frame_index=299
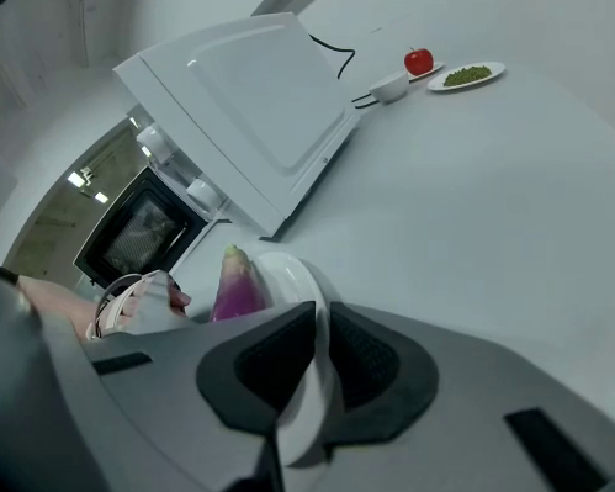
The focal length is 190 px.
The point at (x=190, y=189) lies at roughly 7.0 inches from the camera.
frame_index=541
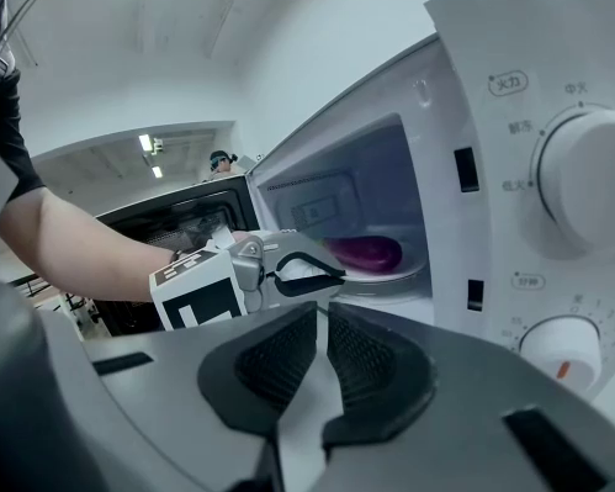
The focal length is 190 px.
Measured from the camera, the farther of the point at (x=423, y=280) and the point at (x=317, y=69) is the point at (x=317, y=69).
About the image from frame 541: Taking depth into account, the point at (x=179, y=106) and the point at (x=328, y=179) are 101.2 inches apart.
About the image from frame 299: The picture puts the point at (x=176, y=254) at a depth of 20.1 inches.
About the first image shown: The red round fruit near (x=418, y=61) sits 11.2 inches from the camera.
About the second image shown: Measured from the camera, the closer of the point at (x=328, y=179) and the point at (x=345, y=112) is the point at (x=345, y=112).
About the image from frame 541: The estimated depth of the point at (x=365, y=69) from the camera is 33.2 inches.
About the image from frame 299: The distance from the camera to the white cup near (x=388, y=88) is 11.3 inches.
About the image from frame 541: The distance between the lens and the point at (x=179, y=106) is 66.1 inches.
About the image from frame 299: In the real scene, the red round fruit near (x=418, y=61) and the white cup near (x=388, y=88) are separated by 7.0 inches, point to point.
